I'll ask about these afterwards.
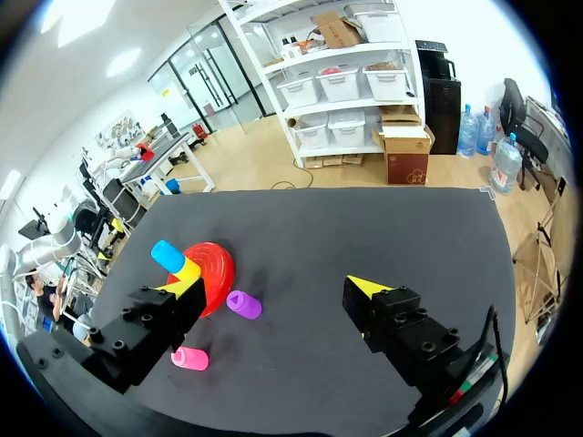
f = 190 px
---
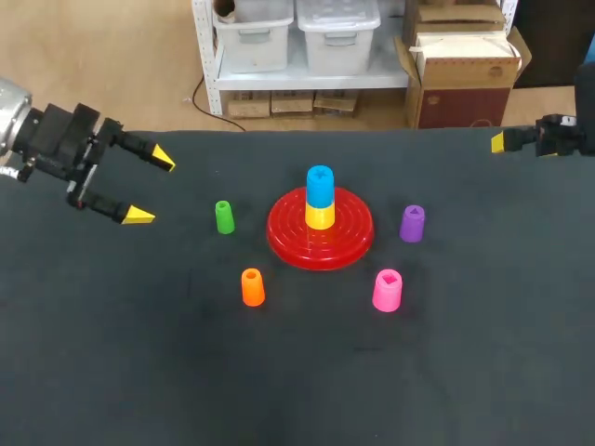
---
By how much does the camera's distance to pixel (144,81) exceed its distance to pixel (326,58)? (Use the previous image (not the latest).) ~1.7 metres.
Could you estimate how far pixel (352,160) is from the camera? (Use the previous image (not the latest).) ~1.6 metres.
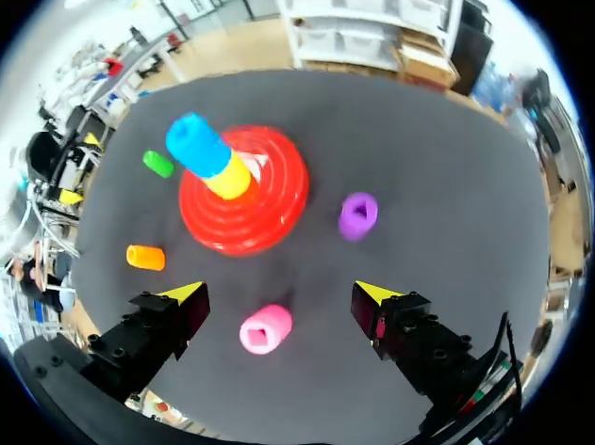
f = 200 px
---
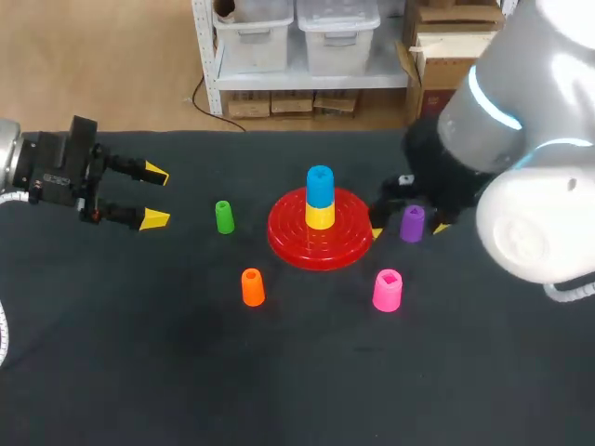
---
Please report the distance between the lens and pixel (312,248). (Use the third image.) ~0.2 metres.
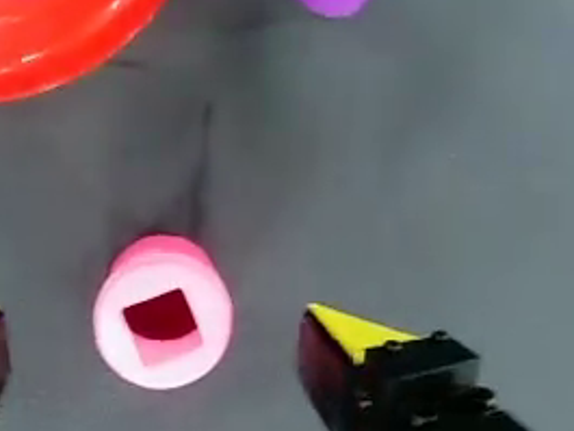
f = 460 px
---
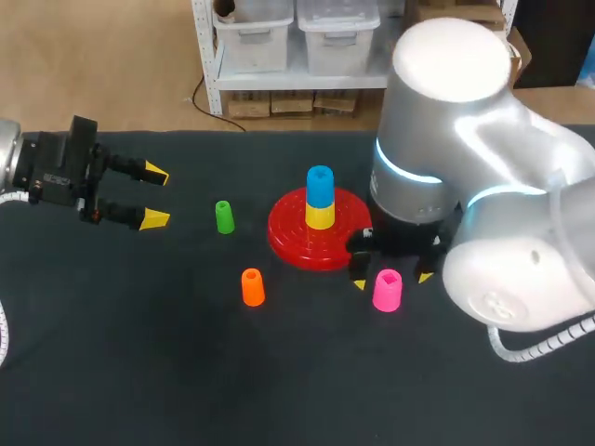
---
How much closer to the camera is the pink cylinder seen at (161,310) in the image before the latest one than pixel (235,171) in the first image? 2.2 metres.
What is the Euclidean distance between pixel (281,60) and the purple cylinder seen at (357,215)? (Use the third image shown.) ~2.0 metres.
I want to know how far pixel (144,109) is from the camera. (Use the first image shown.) ~3.3 metres.
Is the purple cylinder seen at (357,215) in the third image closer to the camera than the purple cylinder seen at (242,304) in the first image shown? Yes.
